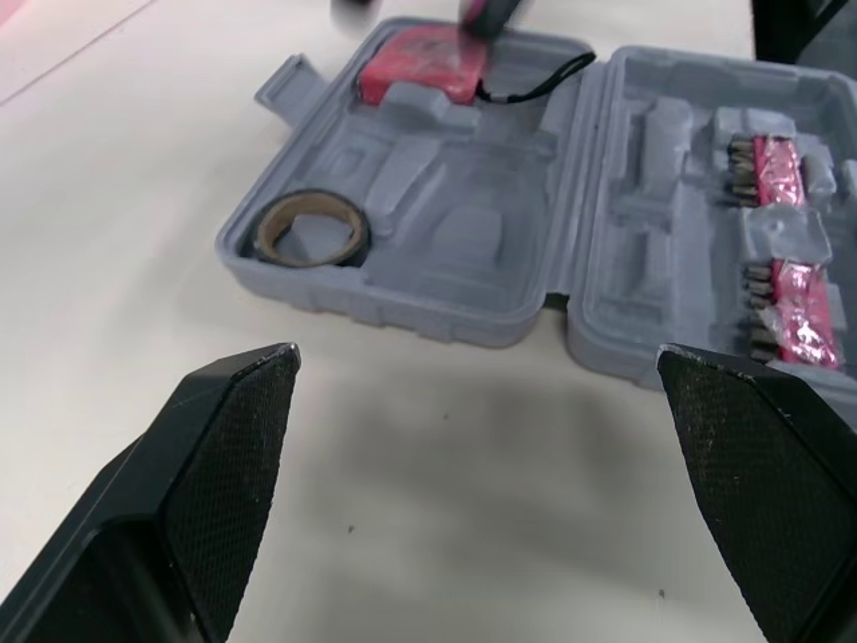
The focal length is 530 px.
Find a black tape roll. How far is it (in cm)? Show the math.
Pixel: (284, 210)
Edge pixels: (257, 229), (368, 229)
Size in the image = 368 - 257 = 111 px
Actual size ≈ 4.3 cm
Depth = focal length * actual size / size in the image = 530 * 4.3 / 111 = 20.5 cm
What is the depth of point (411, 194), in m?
0.225
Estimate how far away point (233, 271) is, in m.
0.191
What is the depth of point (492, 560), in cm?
14.5
